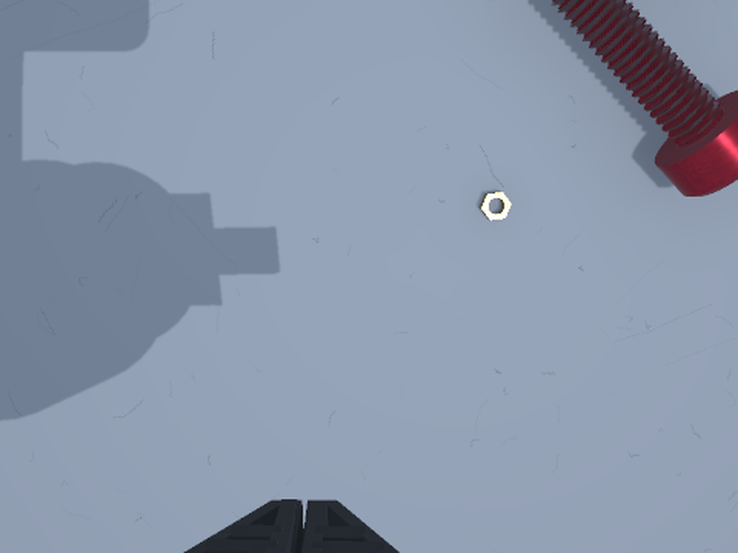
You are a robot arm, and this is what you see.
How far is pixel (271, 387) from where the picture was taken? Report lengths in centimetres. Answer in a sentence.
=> Pixel (271, 387) has a depth from the camera of 31 centimetres.
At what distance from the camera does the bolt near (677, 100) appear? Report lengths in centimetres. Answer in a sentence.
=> The range from the camera to the bolt near (677, 100) is 27 centimetres.
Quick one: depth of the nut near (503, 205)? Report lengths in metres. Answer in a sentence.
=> From where the picture was taken, the nut near (503, 205) is about 0.30 metres away.
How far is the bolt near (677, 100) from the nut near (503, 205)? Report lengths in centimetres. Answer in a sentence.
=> The distance of the bolt near (677, 100) from the nut near (503, 205) is about 7 centimetres.
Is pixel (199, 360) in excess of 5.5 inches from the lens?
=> Yes.
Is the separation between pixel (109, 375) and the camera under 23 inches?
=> Yes.
